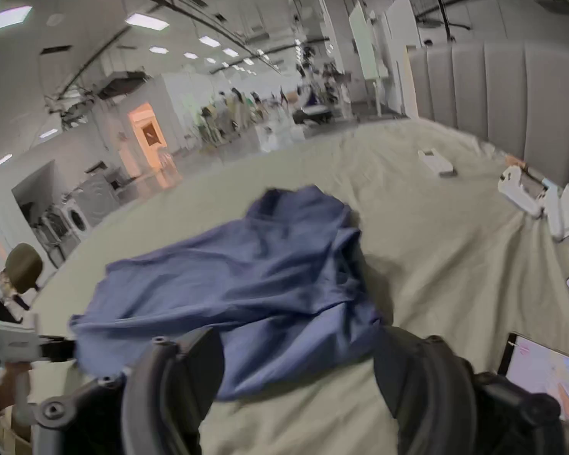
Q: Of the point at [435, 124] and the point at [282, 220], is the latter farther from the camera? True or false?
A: False
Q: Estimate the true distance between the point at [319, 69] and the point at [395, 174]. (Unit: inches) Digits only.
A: 151.6
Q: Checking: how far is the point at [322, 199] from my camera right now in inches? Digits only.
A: 14.9
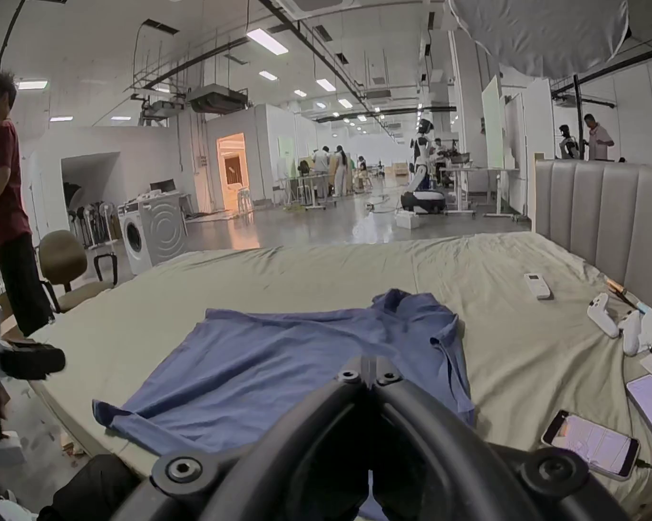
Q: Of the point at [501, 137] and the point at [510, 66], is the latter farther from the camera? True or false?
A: False
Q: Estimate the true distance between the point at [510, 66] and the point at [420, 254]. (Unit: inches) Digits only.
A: 42.4
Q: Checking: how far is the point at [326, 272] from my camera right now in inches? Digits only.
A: 36.9
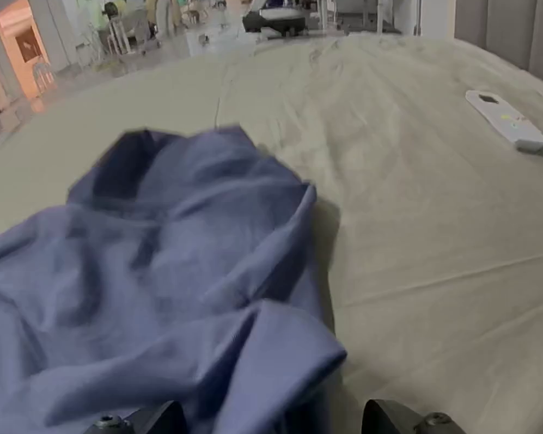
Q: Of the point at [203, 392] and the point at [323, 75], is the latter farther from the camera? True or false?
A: True
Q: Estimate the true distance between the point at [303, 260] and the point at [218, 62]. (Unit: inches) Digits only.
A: 23.6
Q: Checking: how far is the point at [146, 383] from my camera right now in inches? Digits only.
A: 6.0
